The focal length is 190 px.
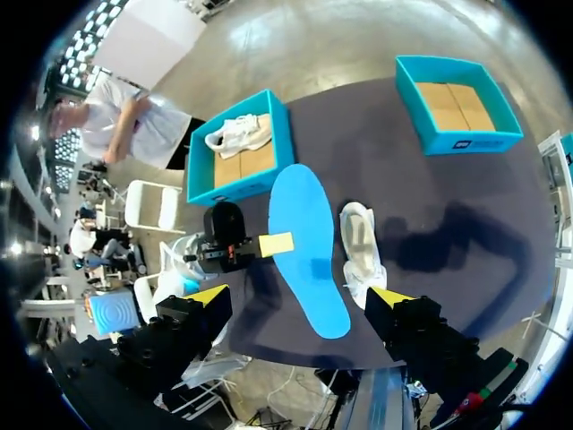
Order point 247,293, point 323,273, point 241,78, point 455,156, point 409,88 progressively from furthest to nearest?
point 241,78 → point 247,293 → point 455,156 → point 409,88 → point 323,273

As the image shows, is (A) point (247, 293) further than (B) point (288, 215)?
Yes

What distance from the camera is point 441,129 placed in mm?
414

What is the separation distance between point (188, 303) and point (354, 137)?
58.5 centimetres

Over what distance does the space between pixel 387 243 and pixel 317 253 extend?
33.7cm

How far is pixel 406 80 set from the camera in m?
0.363

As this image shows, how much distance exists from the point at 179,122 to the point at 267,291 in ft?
3.451

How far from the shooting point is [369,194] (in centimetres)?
50.1

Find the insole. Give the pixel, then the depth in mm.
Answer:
[306,237], 223 mm

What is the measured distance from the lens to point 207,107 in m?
2.006

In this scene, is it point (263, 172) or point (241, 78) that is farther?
point (241, 78)

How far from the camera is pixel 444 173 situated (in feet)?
1.367

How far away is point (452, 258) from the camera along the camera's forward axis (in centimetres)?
39.5

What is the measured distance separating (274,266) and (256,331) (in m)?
0.286

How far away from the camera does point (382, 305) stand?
0.285 ft

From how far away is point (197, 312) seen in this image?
64 millimetres

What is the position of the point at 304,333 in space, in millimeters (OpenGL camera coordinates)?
(19, -375, -543)

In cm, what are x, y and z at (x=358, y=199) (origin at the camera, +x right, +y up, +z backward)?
(16.8, 5.9, -51.3)
